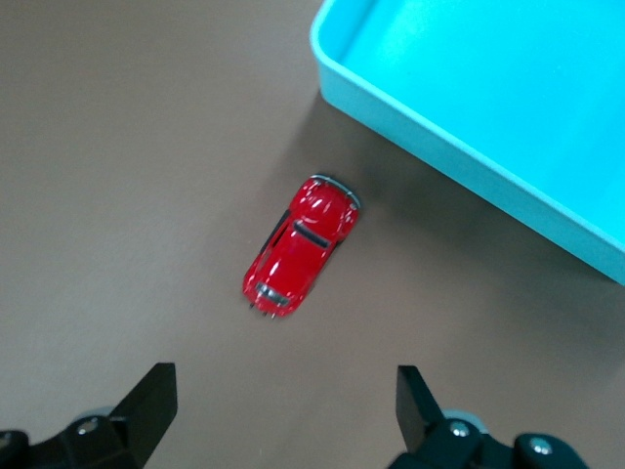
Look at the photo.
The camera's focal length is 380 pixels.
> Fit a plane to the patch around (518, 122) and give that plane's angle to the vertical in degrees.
89
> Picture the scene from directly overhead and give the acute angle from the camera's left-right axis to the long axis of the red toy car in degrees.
56
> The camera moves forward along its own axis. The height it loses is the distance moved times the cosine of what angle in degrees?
7
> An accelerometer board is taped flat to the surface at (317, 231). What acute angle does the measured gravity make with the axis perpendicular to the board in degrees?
9
